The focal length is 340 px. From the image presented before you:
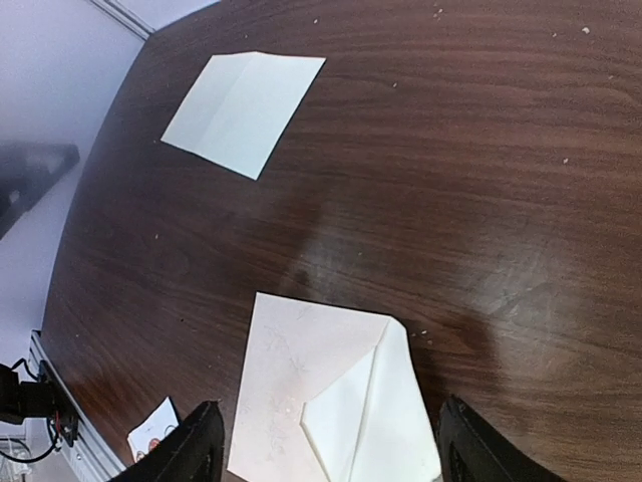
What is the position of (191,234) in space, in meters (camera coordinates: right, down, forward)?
(-0.136, -0.004, 0.326)

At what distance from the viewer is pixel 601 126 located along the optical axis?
0.569ft

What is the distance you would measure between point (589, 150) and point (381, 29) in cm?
21.7

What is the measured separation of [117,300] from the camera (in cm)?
36.9

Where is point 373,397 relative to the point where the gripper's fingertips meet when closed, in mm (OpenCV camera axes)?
(29, 48, 112)

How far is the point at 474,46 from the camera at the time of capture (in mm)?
233

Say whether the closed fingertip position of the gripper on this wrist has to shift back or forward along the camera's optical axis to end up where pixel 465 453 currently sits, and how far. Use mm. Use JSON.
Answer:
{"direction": "back", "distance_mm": 22}

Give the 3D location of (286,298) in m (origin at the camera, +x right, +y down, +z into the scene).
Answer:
(-0.030, 0.045, 0.254)

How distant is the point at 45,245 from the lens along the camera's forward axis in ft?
1.704

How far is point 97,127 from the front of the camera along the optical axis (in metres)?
0.603

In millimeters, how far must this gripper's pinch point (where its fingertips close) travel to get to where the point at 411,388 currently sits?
114

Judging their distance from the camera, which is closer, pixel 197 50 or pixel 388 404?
pixel 388 404

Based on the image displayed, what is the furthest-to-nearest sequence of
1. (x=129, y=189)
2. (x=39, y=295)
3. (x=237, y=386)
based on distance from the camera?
(x=39, y=295) > (x=129, y=189) > (x=237, y=386)

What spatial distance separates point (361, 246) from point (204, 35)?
0.446 metres

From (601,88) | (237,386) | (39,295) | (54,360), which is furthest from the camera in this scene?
(39,295)

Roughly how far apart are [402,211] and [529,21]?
0.208 metres

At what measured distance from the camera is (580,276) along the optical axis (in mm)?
164

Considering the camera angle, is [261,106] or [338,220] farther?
[261,106]

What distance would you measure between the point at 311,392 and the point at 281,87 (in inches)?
11.08

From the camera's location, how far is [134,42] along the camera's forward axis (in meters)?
0.627

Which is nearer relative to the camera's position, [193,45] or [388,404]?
[388,404]

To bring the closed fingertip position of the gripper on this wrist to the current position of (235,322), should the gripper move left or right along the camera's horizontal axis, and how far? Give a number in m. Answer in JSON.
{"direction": "left", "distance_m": 0.077}

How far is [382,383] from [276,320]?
9.4 cm

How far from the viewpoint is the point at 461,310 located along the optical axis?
0.195 metres

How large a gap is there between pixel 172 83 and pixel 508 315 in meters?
0.519

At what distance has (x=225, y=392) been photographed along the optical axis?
26.0 cm

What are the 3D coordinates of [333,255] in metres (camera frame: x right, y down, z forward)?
(0.006, 0.012, 0.246)
